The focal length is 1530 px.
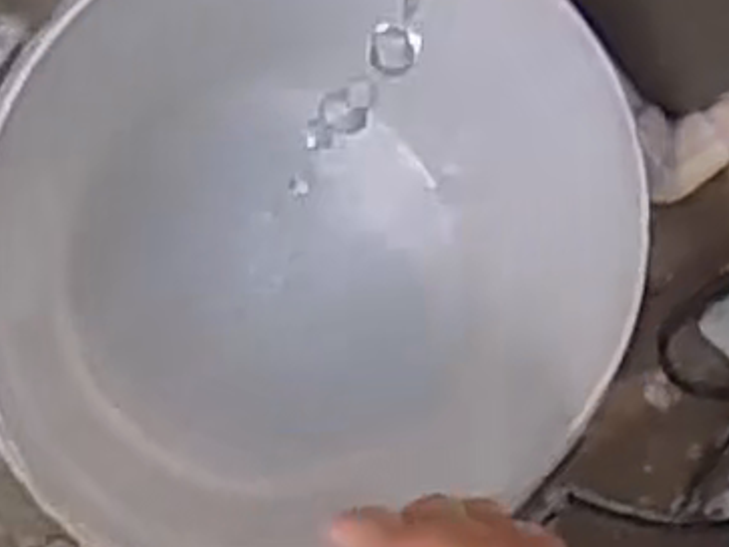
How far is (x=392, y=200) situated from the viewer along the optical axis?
1010 mm

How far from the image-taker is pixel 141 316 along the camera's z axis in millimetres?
1012

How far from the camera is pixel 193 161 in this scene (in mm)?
989

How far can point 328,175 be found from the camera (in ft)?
3.270

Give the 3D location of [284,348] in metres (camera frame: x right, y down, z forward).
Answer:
(-0.052, 0.049, 1.005)

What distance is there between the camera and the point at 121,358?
101.4 centimetres

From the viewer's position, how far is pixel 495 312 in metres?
0.918

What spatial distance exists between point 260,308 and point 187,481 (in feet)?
0.431

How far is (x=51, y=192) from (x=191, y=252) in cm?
9.6

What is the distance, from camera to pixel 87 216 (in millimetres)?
994

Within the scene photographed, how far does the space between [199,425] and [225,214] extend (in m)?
0.142

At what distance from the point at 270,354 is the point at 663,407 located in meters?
0.276

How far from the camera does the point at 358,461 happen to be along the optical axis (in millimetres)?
955

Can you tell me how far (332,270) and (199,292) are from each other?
0.294 ft

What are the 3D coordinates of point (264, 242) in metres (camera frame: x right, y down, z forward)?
(-0.065, -0.020, 0.996)

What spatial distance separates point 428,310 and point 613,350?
11.81 inches

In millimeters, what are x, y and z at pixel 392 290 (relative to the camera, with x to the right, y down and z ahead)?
(18, 11, 982)

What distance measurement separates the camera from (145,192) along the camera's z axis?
0.994 meters
